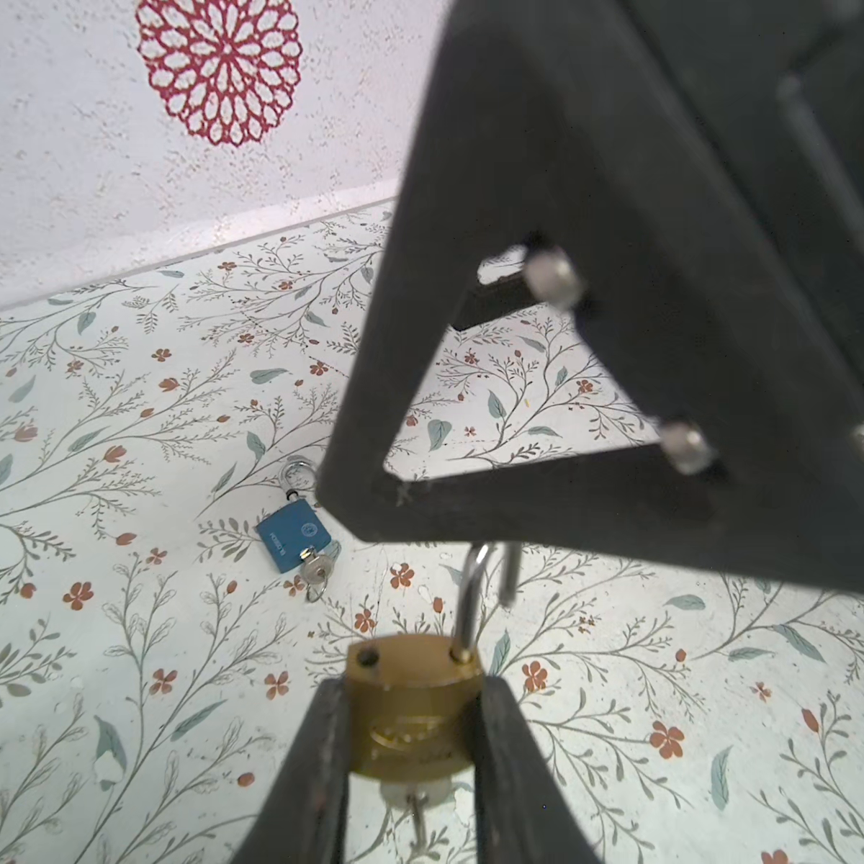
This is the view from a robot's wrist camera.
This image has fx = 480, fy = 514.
- Would the brass padlock seen at (407, 736) make it through a 1.2in-wide passage?
- yes
- Who's farther from the camera here, the brass padlock seen at (407, 736) or the blue padlock seen at (294, 541)?
- It's the blue padlock.
